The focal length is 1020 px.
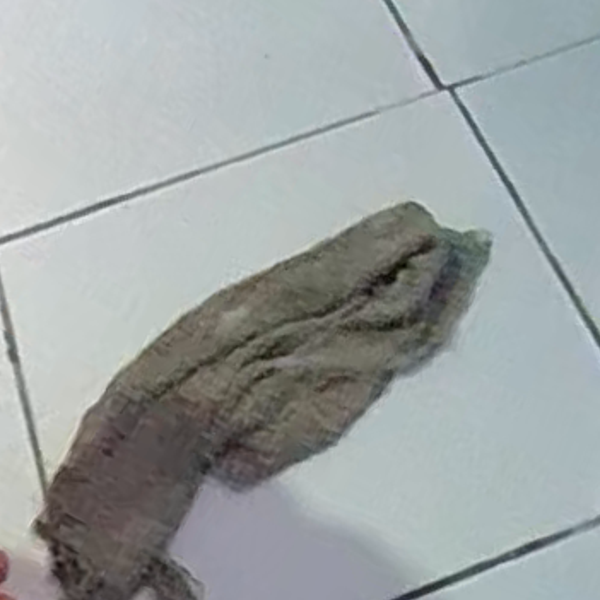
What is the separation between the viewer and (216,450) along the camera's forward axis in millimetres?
527

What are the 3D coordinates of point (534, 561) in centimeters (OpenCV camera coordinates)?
(11.1, 12.4, 47.3)

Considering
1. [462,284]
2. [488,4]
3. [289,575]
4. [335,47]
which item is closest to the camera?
[289,575]

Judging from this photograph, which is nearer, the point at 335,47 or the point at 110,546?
the point at 110,546

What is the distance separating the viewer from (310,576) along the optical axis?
1.600 ft

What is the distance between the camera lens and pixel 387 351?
543mm

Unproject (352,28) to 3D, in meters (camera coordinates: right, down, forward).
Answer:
(0.037, -0.188, 0.726)

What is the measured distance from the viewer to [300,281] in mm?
571

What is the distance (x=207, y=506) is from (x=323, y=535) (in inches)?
2.41

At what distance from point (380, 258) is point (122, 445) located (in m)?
0.173

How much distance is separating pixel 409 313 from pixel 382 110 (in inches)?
6.18

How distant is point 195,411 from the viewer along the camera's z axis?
0.538 meters

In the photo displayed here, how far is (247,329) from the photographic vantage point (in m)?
0.557

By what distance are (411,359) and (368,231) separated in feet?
0.286

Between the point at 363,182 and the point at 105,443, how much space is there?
249mm

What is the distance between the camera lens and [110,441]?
54.4 centimetres

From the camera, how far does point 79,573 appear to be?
49.6 cm

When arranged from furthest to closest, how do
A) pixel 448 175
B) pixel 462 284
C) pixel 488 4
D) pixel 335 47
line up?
pixel 488 4
pixel 335 47
pixel 448 175
pixel 462 284

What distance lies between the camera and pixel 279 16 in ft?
2.442

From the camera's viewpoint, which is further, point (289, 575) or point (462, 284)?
point (462, 284)

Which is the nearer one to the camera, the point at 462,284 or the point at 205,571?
the point at 205,571

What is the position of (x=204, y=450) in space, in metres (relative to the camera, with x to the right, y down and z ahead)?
(-0.049, 0.078, 0.528)

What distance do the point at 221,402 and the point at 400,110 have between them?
0.227 metres
